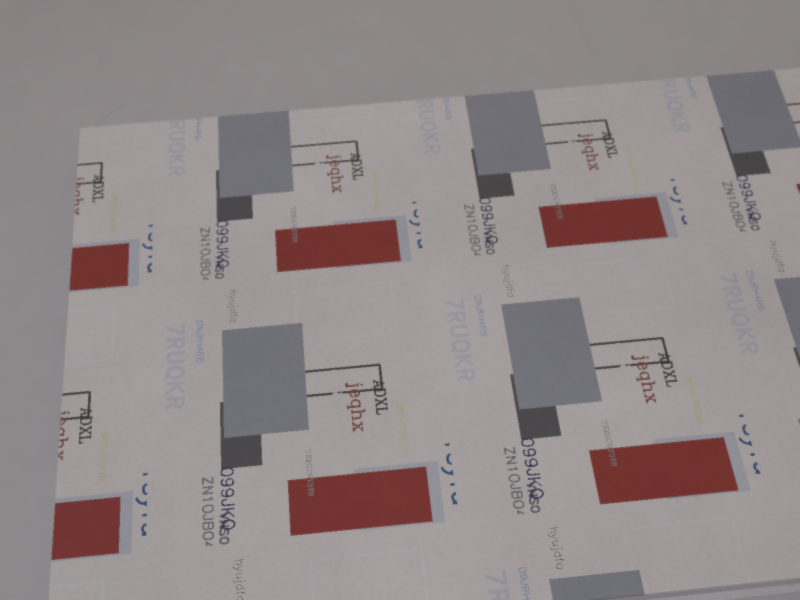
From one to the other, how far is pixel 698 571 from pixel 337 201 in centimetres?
10.6

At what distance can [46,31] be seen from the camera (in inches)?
10.88

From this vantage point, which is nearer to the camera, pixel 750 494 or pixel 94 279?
pixel 750 494

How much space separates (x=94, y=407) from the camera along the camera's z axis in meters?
0.209

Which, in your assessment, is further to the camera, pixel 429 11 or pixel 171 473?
pixel 429 11

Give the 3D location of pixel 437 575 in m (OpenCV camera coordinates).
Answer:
(0.007, 0.049, 0.191)

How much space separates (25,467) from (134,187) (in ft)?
0.212

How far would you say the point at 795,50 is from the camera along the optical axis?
0.271 m

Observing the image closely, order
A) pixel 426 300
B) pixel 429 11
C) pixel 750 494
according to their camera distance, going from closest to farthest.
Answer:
pixel 750 494
pixel 426 300
pixel 429 11

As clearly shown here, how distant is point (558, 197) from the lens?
0.767 ft

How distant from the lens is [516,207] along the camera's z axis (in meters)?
0.233

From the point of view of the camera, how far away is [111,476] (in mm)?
201

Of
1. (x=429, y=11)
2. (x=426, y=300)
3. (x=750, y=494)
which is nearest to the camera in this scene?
(x=750, y=494)

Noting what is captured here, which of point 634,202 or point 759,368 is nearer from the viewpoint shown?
point 759,368

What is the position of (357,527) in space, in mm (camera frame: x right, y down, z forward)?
(-8, 42, 196)

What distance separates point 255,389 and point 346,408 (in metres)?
0.018

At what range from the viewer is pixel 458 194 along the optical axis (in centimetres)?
23.4

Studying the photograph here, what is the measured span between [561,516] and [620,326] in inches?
1.68

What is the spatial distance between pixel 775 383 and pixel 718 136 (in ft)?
0.204

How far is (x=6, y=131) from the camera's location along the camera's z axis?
0.259m

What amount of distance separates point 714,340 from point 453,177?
0.066m

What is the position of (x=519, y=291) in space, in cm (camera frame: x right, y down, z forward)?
(2.5, -0.2, 22.2)

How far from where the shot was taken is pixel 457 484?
20.0 centimetres
